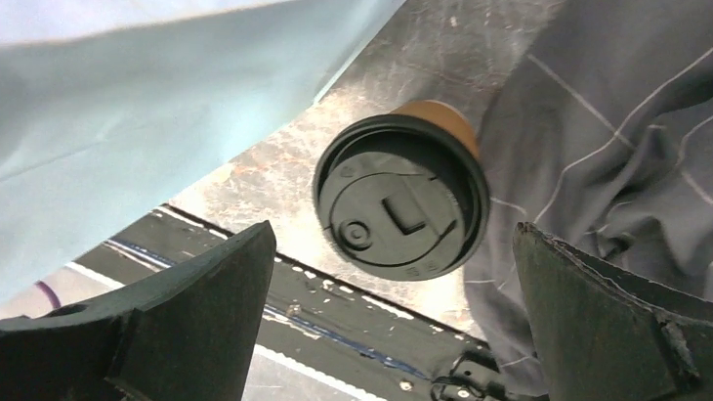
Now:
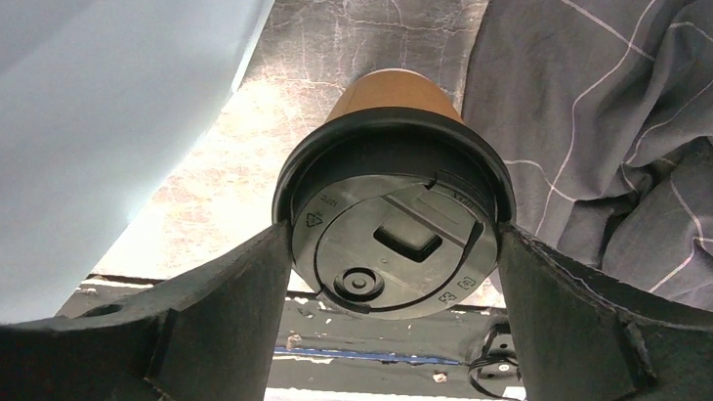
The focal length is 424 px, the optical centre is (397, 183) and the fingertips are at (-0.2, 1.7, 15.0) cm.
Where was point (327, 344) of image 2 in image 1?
[320, 322]
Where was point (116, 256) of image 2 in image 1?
[187, 195]
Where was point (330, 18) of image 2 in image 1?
[390, 56]
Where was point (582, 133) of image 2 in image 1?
[566, 195]
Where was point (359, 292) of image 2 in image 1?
[353, 242]
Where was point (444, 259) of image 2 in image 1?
[422, 240]
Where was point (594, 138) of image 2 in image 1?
[575, 203]
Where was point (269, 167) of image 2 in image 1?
[316, 155]
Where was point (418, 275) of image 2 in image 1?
[399, 245]
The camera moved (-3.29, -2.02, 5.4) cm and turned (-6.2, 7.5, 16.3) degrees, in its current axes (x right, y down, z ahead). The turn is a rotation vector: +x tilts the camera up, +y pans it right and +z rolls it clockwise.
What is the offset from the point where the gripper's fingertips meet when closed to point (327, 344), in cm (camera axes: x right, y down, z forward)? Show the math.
In image 1: (320, 322)
Lens distortion: small
Corrected for the turn = (320, 322) rotated by (6.2, -7.5, -16.3) degrees = (301, 300)
Parallax in y = 300 − 344 = -44 px
Pixels from centre = 300 − 183 = 117 px
Depth = (focal length × move down − pixels from centre × move ahead) / parallax = (424 × (-2.02) − 117 × 5.4) / (-44) = (-856.48 − 631.8) / (-44) = -1488.28 / (-44) = 33.8 cm
Right of the camera = (x − centre x) × depth / focal length = (327 − 397) × 33.8 / 424 = -5.6 cm
Down from the camera = (y − centre y) × depth / focal length = (344 − 183) × 33.8 / 424 = 12.8 cm
From the fingertips = (right, down, depth) − fingertips = (-5.6, 12.8, 33.8) − (-0.2, 1.7, 15.0) = (-5.4, 11.1, 18.8) cm
Between the fingers? no
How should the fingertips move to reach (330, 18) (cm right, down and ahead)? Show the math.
In image 1: (390, 56)
Lens distortion: small
Corrected for the turn = (390, 56) rotated by (6.2, -7.5, -16.3) degrees = (289, 18)
Parallax in x = 289 − 330 = -41 px
Pixels from centre = 289 − 397 = -108 px
Depth = (focal length × move right − pixels from centre × move ahead) / parallax = (424 × (-3.29) − (-108) × 5.4) / (-41) = (-1394.96 − (-583.2)) / (-41) = -811.76 / (-41) = 19.8 cm
Right of the camera = (x − centre x) × depth / focal length = (330 − 397) × 19.8 / 424 = -3.1 cm
Down from the camera = (y − centre y) × depth / focal length = (18 − 183) × 19.8 / 424 = -7.7 cm
From the fingertips = (right, down, depth) − fingertips = (-3.1, -7.7, 19.8) − (-0.2, 1.7, 15.0) = (-2.9, -9.4, 4.8) cm
Between the fingers? no
